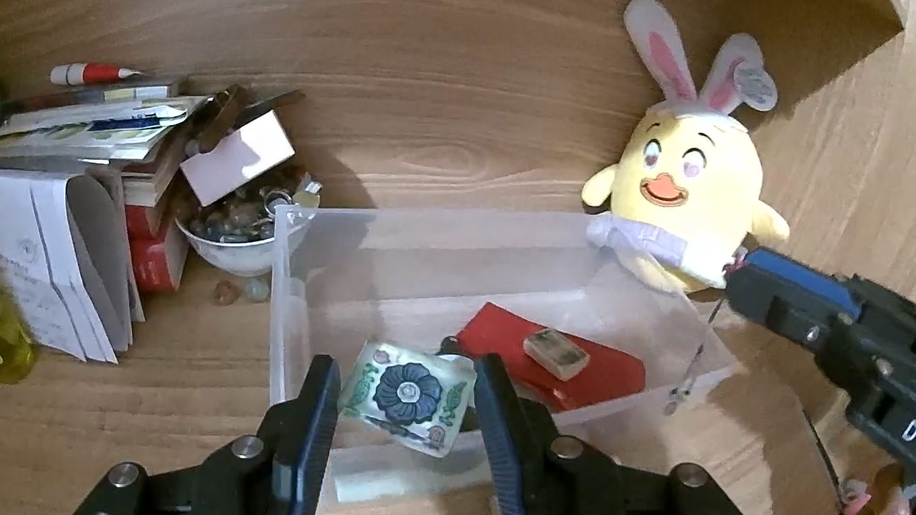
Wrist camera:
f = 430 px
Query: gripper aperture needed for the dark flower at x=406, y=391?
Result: 1.9 centimeters.
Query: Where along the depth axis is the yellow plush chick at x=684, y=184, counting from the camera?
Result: 30.1 centimeters.
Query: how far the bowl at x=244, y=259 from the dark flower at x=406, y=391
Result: 19.2 centimeters.
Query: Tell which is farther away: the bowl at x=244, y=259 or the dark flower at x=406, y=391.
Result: The bowl.
